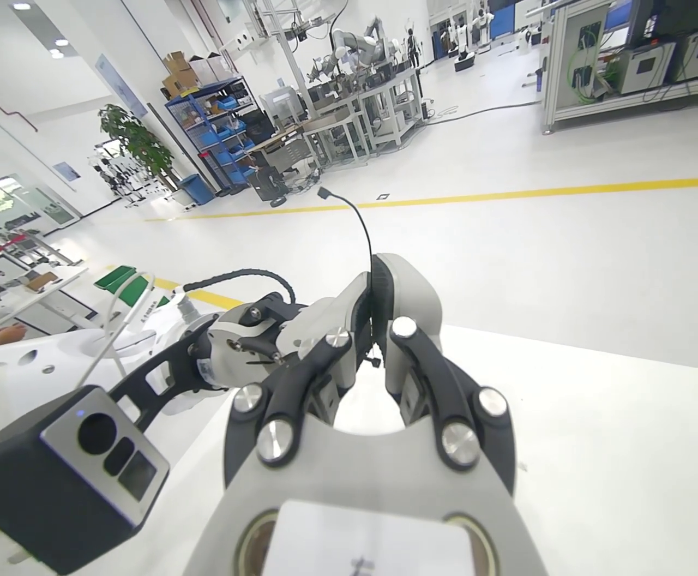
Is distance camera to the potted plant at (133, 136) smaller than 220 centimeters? no
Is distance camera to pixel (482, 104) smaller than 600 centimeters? yes
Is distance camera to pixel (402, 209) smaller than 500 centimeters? yes
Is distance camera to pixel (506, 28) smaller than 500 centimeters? no
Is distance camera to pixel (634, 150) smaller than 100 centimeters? no
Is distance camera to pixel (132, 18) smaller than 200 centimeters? no
